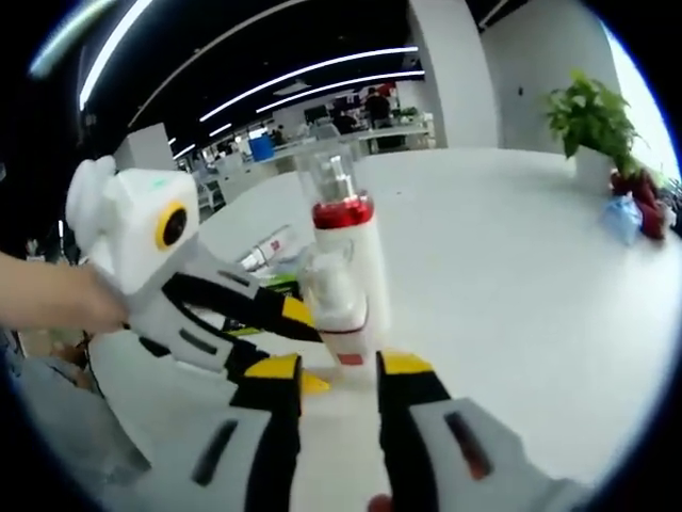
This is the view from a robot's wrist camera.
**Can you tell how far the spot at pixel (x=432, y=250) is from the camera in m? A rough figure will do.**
0.28 m

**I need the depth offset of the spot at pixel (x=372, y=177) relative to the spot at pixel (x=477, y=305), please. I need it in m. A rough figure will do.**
0.45 m

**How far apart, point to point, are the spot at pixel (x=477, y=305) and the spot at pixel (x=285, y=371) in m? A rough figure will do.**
0.19 m

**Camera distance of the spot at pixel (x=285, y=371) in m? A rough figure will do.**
0.09 m

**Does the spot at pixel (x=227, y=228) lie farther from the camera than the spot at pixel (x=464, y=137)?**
no

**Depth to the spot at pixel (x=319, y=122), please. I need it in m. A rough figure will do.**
4.70 m

